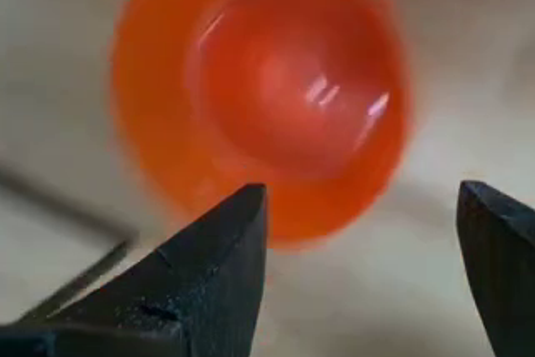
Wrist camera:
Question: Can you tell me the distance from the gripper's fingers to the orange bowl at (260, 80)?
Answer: around 6.0in

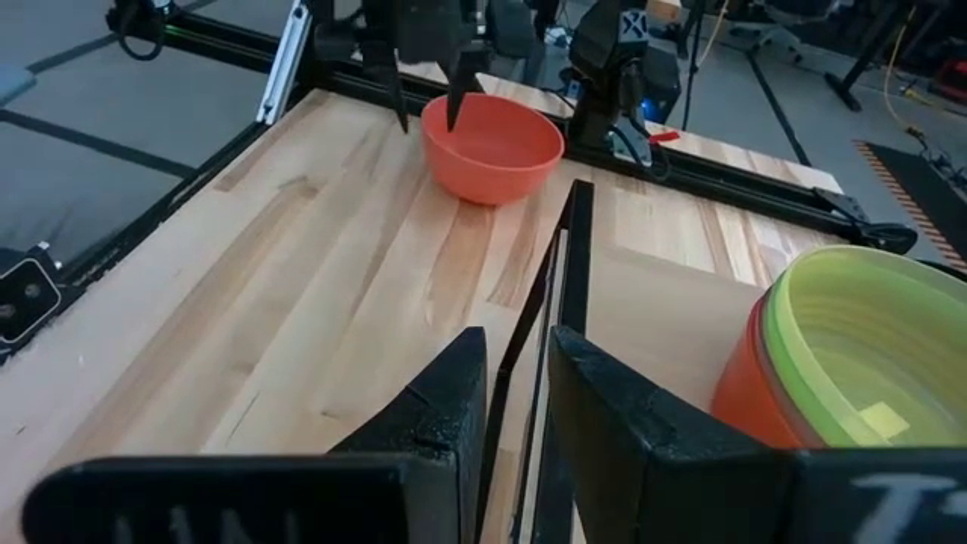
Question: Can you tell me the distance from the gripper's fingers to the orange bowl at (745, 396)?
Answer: around 4.6in

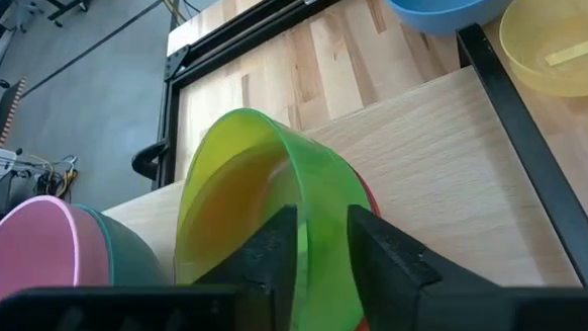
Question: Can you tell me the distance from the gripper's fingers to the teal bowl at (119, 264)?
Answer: around 5.4in

